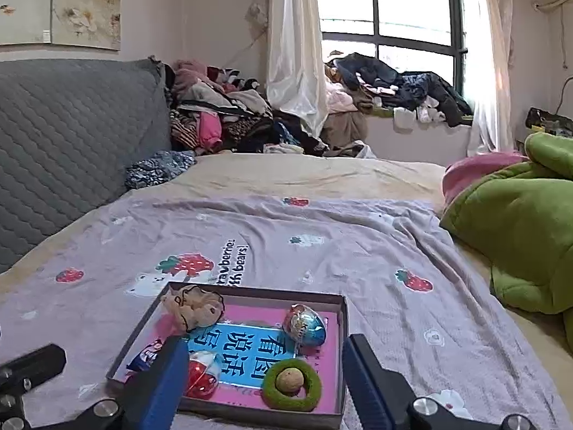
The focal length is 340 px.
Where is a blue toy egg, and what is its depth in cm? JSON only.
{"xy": [302, 323], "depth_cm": 44.7}
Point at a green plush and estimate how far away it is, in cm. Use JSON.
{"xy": [275, 399], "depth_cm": 36.8}
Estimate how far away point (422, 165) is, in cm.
149.3
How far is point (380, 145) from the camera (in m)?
2.619
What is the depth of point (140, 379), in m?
0.097
